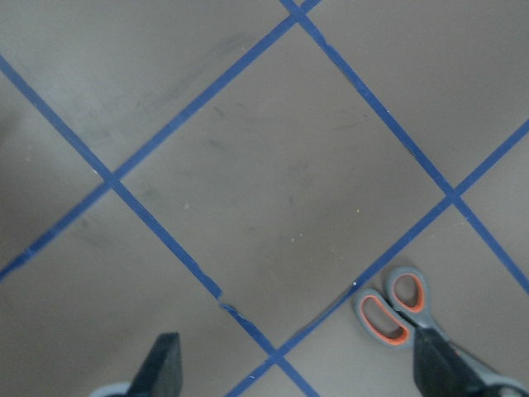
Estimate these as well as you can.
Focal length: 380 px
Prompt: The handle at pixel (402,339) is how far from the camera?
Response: The handle at pixel (402,339) sits about 38.5 centimetres away.

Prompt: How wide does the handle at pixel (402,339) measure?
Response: Looks like 3.2 centimetres.

